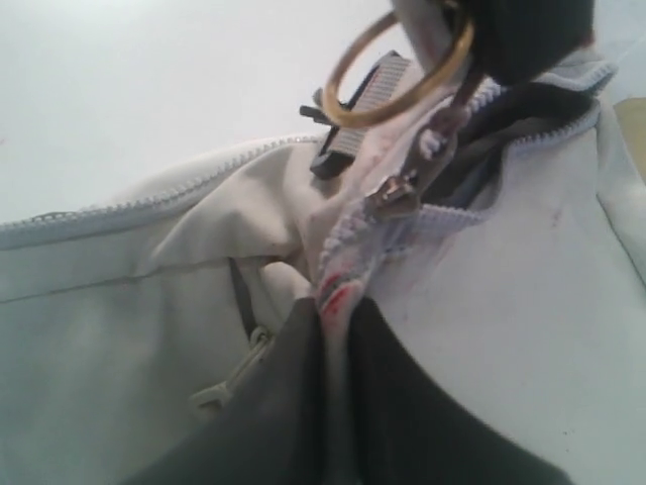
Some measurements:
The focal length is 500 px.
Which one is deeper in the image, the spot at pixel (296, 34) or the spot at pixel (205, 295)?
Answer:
The spot at pixel (296, 34).
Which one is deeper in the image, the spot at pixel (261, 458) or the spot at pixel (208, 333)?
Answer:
The spot at pixel (208, 333).
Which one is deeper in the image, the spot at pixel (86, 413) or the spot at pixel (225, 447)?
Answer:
The spot at pixel (86, 413).
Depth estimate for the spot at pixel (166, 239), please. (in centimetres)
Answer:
20.5 cm.
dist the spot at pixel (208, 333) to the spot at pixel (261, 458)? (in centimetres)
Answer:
14.2 cm.
